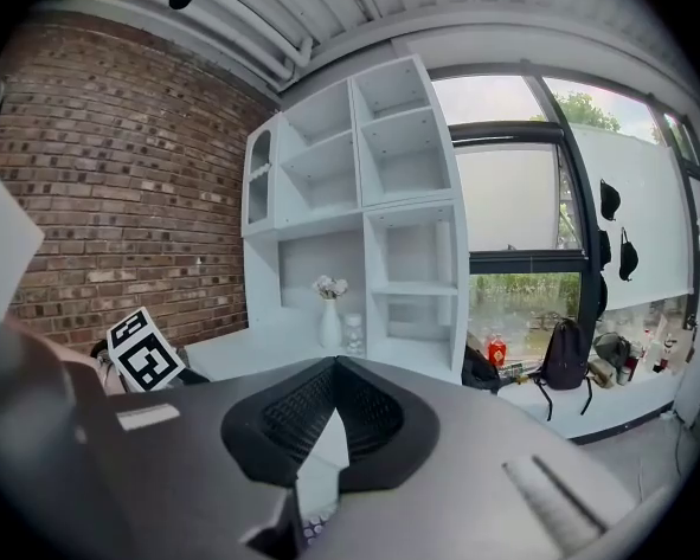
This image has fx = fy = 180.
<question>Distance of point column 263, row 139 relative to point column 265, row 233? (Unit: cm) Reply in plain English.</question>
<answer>The direct distance between point column 265, row 233 and point column 263, row 139 works out to 52.8 centimeters.</answer>
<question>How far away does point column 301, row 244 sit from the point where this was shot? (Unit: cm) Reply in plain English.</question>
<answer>The photo places point column 301, row 244 at a depth of 105.2 centimeters.</answer>
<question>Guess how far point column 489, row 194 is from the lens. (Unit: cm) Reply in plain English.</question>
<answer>Relative to the camera, point column 489, row 194 sits at a depth of 93.2 centimeters.</answer>
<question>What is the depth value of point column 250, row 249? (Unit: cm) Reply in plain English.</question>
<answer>Point column 250, row 249 has a depth from the camera of 89.2 centimeters.</answer>
